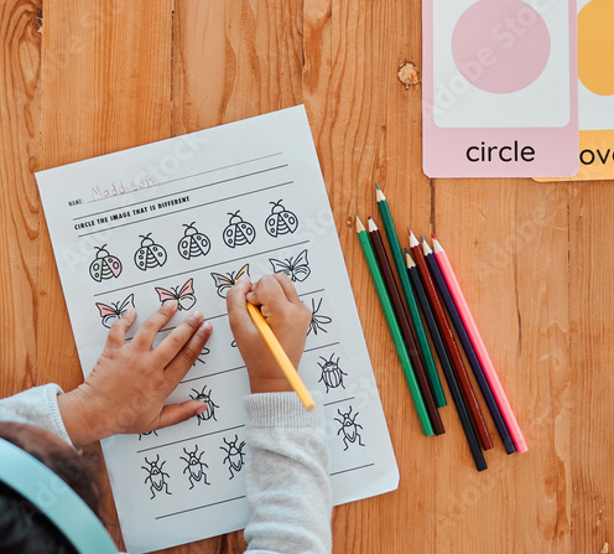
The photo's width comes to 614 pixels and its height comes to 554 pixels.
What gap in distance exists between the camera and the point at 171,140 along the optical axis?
0.88m

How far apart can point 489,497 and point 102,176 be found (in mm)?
505

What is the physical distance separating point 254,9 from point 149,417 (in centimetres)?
43

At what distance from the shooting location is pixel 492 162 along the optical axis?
913 millimetres

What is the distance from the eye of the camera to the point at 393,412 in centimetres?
90

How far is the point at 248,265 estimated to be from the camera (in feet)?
2.89

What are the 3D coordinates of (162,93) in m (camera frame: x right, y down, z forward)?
(-0.15, -0.19, 0.88)

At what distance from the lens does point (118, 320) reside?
87 centimetres

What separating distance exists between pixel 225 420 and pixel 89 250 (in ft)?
0.72

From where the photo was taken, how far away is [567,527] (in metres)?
0.93

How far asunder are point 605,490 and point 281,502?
0.34 meters

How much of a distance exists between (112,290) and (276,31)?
1.05 ft

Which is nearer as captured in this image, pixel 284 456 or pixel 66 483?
pixel 66 483

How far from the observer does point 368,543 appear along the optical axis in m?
0.90

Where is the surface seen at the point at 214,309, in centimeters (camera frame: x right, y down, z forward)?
(-9, 3, 88)

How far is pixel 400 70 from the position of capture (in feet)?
2.96

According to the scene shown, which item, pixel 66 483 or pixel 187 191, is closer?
pixel 66 483

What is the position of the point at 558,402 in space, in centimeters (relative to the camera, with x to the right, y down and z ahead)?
(25, 12, 94)

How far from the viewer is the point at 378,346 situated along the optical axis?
0.90 metres

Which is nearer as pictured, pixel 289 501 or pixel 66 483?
pixel 66 483

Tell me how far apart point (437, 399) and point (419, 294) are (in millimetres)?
105
